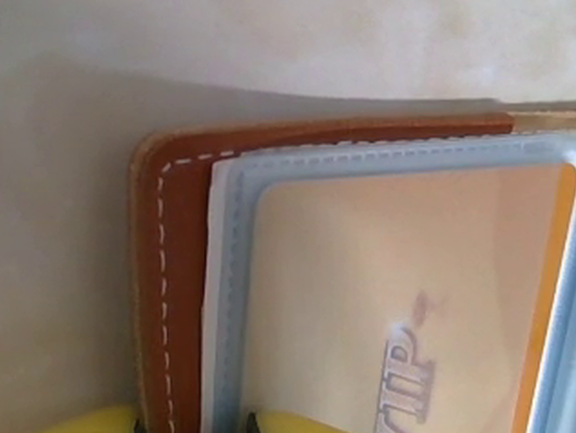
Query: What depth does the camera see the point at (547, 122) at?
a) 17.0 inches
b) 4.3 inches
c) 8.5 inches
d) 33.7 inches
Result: b
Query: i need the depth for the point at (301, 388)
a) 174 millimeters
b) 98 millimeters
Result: b
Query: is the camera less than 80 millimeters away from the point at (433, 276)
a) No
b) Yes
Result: a
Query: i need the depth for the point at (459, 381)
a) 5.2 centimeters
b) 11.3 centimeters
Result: b
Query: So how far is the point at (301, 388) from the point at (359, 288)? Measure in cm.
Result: 1.5 centimeters
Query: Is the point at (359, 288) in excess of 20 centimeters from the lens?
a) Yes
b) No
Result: b
